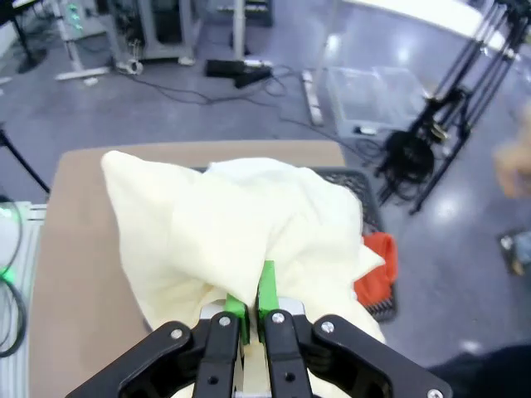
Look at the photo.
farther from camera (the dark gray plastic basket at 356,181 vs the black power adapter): The black power adapter.
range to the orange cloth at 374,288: 0.343 m.
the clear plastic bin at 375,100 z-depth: 1.930 m.
